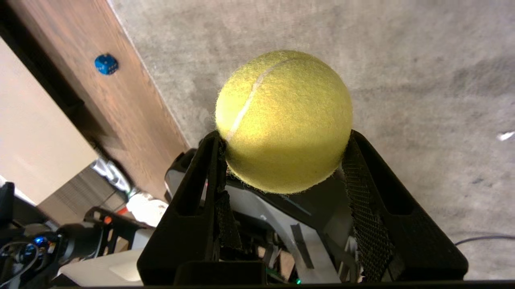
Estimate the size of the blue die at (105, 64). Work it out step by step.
Physical size ~ 6.4 cm
Edge pixels: (98, 71), (113, 57)
Size in pixels = sqrt((113 - 98)**2 + (71 - 57)**2) = 21 px
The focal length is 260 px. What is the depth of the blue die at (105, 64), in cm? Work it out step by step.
Distance = focal length * physical size / size in pixels = 260 * 6.4 / 21 = 79.2 cm
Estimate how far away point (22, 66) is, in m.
0.937
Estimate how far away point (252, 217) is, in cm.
54.9
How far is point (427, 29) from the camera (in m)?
0.410
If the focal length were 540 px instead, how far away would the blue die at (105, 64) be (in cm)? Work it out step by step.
Distance = focal length * physical size / size in pixels = 540 * 6.4 / 21 = 164.6 cm
